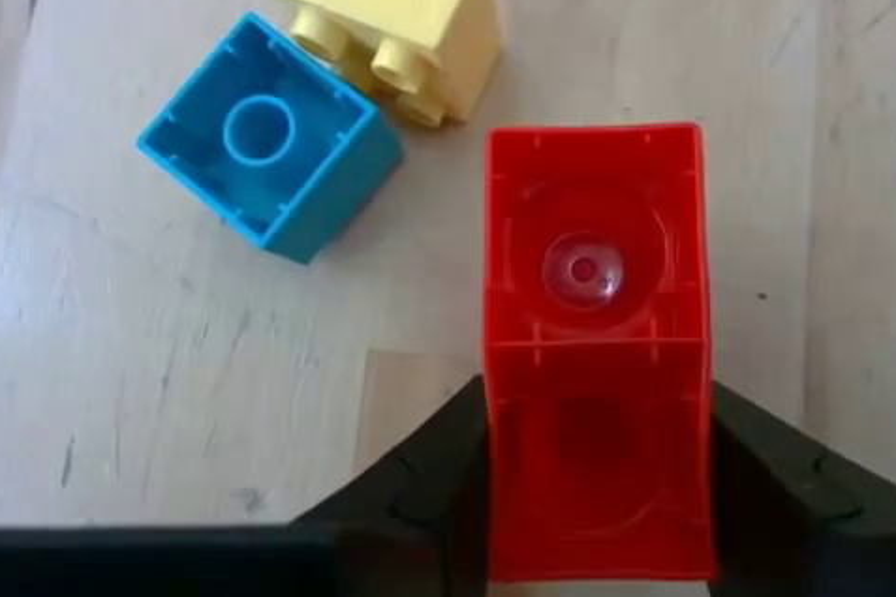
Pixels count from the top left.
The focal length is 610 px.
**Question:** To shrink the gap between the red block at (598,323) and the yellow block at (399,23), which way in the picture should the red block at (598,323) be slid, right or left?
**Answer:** left

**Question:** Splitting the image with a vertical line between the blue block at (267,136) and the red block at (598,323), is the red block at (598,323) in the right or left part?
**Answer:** right

